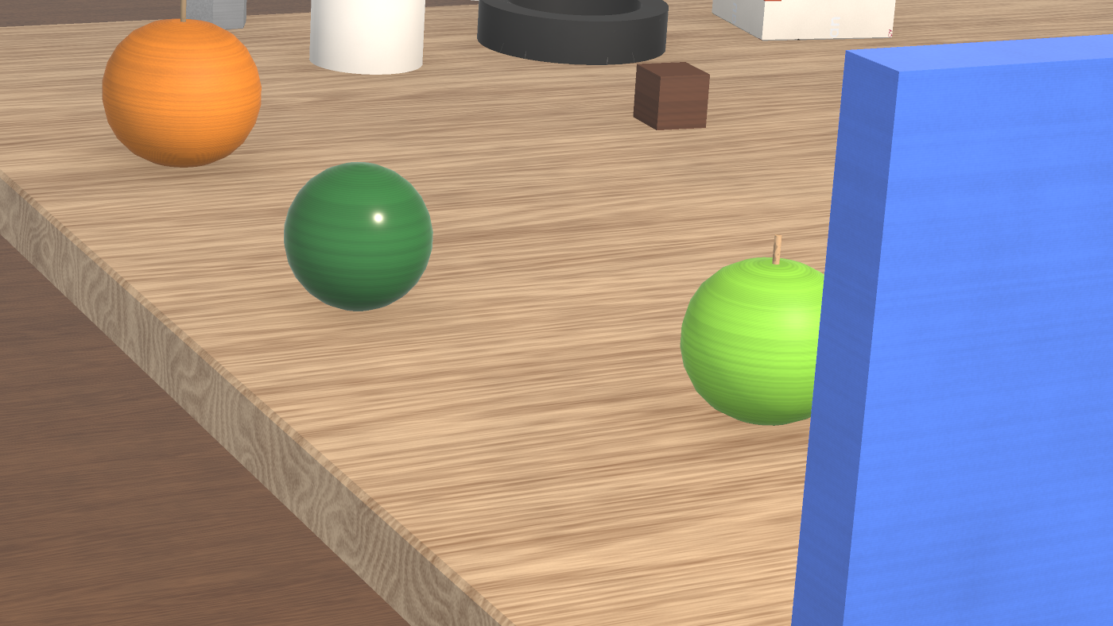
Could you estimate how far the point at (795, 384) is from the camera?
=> The depth is 91.3 centimeters.
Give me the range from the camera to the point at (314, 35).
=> About 141.6 centimeters.
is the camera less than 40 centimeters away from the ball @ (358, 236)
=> Nope
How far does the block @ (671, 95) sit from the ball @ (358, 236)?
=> They're about 35.9 centimeters apart.
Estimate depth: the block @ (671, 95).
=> It's 132.6 centimeters away.
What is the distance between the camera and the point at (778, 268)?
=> 92.6 centimeters or so.
